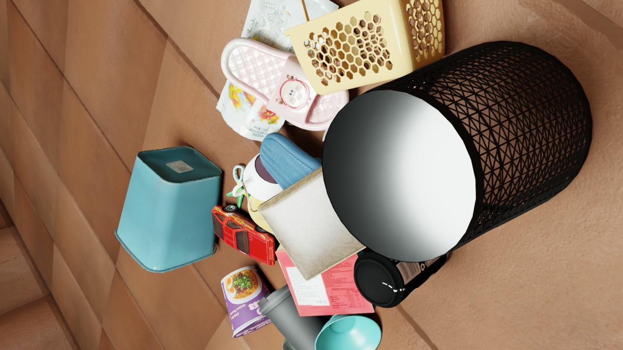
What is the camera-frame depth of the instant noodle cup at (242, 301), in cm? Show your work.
Edge pixels: (241, 268), (255, 330)
Physical size across the line of sight ≈ 14.2 cm
Apparent size = √((255 − 241)² + (330 − 268)²) = 64 px
Focal length ≈ 450 px
Depth = focal length × physical size / apparent size = 450 × 14.2 / 64 = 99.8 cm
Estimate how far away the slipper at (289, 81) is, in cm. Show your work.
Edge pixels: (226, 44), (333, 119)
Physical size across the line of sight ≈ 20.6 cm
Apparent size = √((333 − 226)² + (119 − 44)²) = 131 px
Depth = focal length × physical size / apparent size = 450 × 20.6 / 131 = 70.8 cm
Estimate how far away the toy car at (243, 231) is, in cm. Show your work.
Edge pixels: (211, 210), (275, 262)
Physical size across the line of sight ≈ 17.9 cm
Apparent size = √((275 − 211)² + (262 − 210)²) = 82 px
Depth = focal length × physical size / apparent size = 450 × 17.9 / 82 = 98.2 cm
